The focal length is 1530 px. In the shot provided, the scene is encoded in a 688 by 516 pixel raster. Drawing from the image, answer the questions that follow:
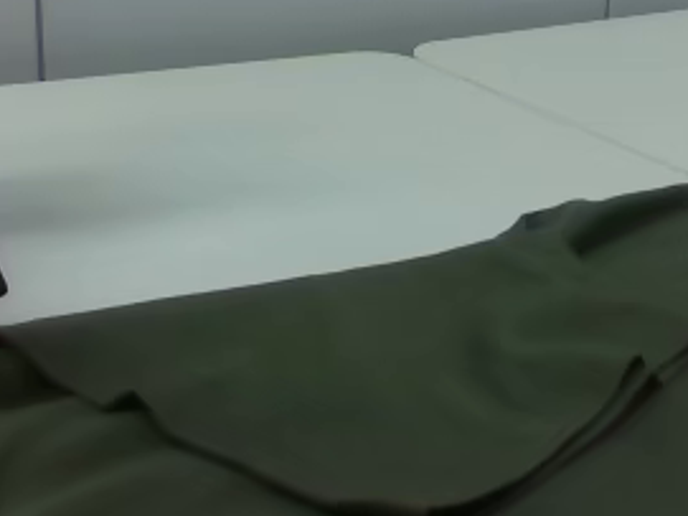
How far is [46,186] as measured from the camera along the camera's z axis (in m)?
0.684

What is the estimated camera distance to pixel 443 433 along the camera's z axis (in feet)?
1.498

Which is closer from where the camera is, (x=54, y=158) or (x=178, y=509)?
(x=178, y=509)

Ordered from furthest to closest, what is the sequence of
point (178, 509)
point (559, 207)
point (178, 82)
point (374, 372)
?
1. point (178, 82)
2. point (559, 207)
3. point (374, 372)
4. point (178, 509)

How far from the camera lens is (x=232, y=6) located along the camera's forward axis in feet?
3.083

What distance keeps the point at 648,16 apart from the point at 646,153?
1.056ft

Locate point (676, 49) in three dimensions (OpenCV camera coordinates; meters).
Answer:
(0.205, -0.128, 0.940)

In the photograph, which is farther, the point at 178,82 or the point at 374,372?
the point at 178,82

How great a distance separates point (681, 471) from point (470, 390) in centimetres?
7.2

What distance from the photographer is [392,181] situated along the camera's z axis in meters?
0.696

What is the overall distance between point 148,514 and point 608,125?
0.434 meters

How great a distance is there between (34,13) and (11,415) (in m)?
0.470

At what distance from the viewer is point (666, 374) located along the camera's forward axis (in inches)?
19.69

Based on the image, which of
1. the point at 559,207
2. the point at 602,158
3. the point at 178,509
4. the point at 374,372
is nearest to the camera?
the point at 178,509

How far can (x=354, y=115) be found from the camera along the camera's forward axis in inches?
31.46

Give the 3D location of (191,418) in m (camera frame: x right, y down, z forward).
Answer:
(-0.045, 0.048, 0.462)

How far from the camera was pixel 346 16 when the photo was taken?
3.188 ft

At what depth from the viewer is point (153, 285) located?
58.0 cm

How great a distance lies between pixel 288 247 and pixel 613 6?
505 mm

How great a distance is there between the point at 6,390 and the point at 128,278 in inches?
4.14

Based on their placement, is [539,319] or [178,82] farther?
[178,82]

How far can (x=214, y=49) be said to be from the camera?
3.098 feet

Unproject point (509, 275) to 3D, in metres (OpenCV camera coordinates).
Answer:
(0.061, 0.007, 0.572)
